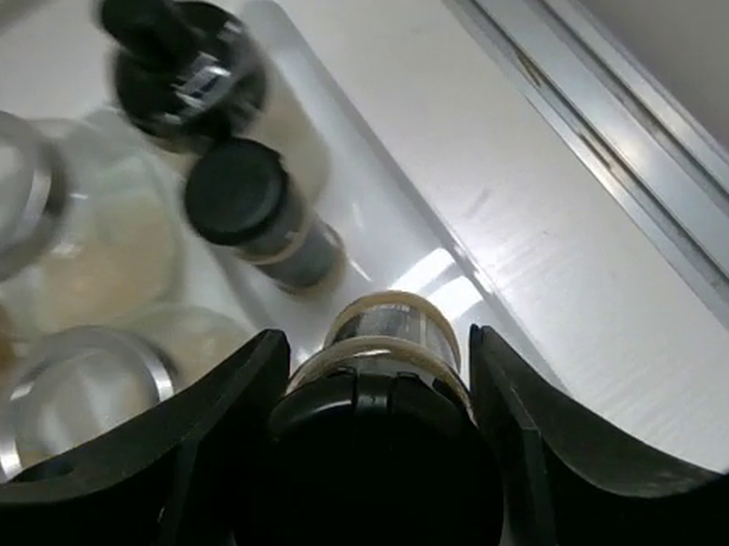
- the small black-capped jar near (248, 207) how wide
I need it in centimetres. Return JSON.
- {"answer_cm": 3.4}
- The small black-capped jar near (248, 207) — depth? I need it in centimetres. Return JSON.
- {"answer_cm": 23.6}
